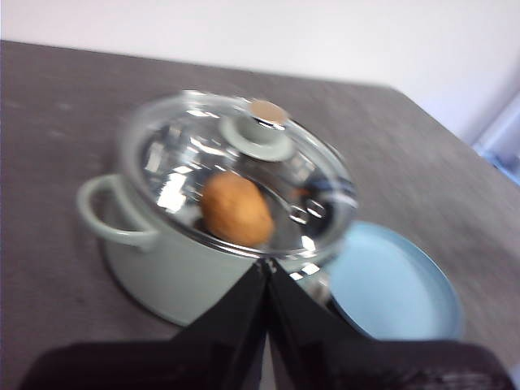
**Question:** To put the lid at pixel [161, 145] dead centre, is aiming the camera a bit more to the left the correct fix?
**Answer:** Yes.

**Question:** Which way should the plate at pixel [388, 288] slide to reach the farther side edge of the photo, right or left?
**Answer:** Left.

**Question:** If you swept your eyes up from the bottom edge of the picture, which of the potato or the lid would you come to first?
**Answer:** The potato.

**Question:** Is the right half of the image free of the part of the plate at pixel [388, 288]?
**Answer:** No.

